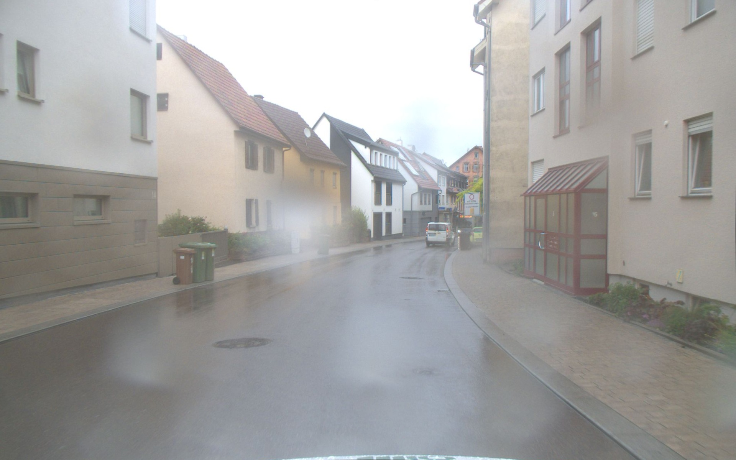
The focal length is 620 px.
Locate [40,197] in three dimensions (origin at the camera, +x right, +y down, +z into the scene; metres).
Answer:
(-6.96, -0.57, 12.91)

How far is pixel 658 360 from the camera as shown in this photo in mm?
6957

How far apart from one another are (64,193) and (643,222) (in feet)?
40.4

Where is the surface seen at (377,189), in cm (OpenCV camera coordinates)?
(28, -330, 5889)

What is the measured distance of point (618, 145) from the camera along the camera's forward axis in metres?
12.8

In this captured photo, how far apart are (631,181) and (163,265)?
13674 mm

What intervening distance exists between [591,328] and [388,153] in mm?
54804

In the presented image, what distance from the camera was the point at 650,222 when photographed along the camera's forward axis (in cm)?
1195

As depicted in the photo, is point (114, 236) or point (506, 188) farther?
point (506, 188)

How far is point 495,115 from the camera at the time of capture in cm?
2610

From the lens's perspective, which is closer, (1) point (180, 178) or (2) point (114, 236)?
(2) point (114, 236)

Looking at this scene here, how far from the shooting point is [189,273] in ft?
55.0

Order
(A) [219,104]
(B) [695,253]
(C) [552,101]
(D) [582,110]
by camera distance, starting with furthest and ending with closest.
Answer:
(A) [219,104], (C) [552,101], (D) [582,110], (B) [695,253]

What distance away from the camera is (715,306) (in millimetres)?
8544

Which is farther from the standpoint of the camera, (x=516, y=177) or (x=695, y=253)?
(x=516, y=177)

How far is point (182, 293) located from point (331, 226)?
95.3 ft

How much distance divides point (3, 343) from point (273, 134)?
25.8m

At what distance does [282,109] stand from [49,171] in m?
33.7

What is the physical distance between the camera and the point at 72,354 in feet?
45.9

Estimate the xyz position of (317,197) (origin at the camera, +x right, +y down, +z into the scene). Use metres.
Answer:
(-3.95, -1.88, 43.27)

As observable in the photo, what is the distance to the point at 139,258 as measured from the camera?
57.5ft

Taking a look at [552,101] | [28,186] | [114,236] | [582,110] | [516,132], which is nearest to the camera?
[28,186]

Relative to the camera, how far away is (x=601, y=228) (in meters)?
13.3
